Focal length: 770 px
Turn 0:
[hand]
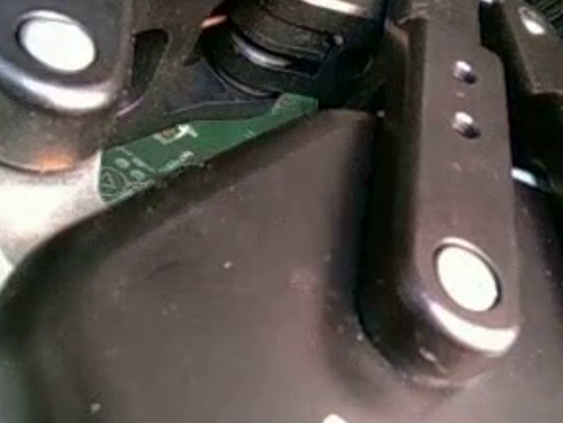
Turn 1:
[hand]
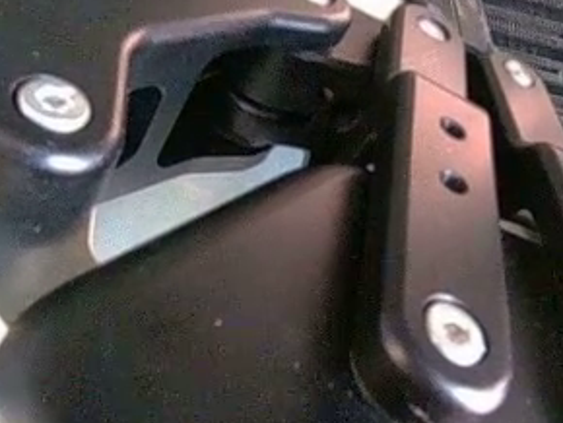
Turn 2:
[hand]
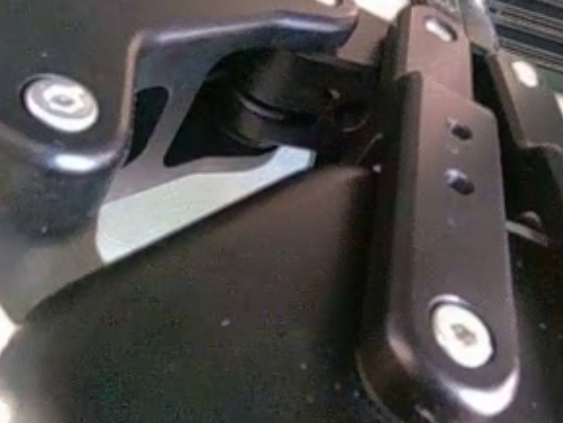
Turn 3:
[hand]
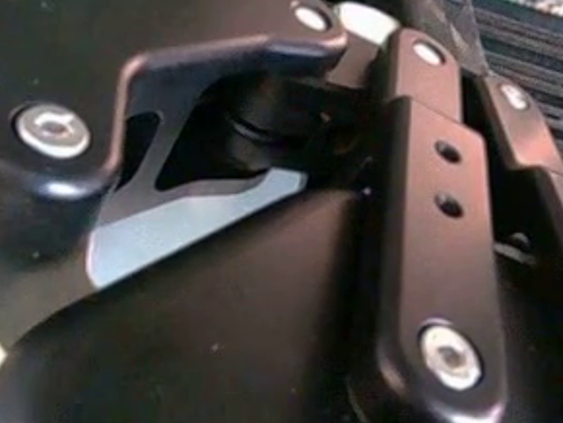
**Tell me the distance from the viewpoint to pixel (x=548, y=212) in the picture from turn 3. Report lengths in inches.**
About 4.1 in.

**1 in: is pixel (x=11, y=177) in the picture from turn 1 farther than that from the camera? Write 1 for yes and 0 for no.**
1

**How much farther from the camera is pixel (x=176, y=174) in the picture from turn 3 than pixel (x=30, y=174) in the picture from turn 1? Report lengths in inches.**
1.8 in.

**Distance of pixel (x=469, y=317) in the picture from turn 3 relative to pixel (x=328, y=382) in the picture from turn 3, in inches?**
About 0.6 in.

